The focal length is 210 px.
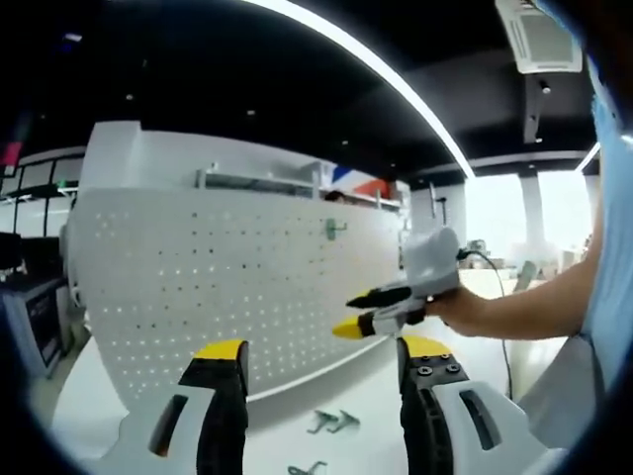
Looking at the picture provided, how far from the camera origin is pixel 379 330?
254 millimetres

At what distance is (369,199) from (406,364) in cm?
384.7

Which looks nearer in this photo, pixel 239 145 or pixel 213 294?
pixel 213 294

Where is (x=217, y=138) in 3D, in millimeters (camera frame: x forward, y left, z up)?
(2428, 1435, 1464)

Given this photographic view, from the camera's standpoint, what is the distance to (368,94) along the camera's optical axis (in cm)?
213.3

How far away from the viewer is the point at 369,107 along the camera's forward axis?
7.858 ft

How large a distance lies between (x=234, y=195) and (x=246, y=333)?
0.722 feet

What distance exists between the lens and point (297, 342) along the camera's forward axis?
36.6 centimetres

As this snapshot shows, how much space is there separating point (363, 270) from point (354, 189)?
3841mm

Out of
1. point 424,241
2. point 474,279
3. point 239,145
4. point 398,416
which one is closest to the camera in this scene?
point 424,241

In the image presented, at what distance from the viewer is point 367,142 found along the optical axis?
326.4 cm

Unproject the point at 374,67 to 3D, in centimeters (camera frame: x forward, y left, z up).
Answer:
(133.4, -48.1, 154.5)

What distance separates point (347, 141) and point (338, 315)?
3.34 m

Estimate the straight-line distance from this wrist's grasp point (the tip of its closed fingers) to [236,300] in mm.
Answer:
217

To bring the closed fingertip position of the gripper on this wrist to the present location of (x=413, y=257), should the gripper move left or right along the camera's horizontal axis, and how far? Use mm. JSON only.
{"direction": "right", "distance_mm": 110}

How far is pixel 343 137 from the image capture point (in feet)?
10.05

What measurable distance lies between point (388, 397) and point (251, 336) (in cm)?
27.3

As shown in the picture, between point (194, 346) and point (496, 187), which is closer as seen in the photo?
point (194, 346)

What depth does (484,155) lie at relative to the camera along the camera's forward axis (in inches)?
127.71

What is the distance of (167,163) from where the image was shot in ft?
6.61

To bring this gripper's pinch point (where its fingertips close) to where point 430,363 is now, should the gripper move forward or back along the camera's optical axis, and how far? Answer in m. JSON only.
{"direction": "back", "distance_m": 0.053}

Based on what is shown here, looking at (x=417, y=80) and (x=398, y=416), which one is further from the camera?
(x=417, y=80)

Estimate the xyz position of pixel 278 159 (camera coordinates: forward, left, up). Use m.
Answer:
(3.068, 0.646, 1.296)

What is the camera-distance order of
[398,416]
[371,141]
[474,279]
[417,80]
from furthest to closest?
[371,141], [417,80], [474,279], [398,416]

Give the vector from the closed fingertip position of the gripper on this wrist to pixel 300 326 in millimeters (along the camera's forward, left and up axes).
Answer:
(247, 34, -104)

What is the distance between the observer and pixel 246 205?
311 millimetres

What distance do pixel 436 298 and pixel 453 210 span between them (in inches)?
207.03
